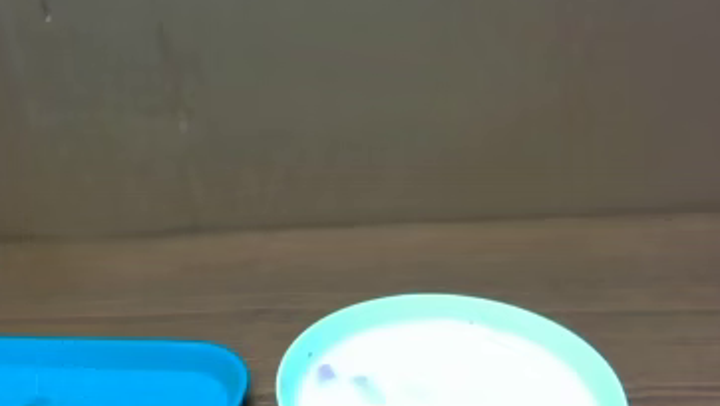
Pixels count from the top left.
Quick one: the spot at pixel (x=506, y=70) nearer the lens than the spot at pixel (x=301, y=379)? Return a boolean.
False

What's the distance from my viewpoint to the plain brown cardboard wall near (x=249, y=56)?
That's 576 mm.

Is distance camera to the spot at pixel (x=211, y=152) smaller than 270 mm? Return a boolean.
False

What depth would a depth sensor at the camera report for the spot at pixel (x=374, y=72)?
Close to 581 mm.

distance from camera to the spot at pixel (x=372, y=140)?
I'd estimate 605 mm.

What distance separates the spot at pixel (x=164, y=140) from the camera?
607 mm, roughly.

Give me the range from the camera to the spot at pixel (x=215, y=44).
571 mm.

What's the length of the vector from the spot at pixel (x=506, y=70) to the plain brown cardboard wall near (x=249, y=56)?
It comes to 223 mm.

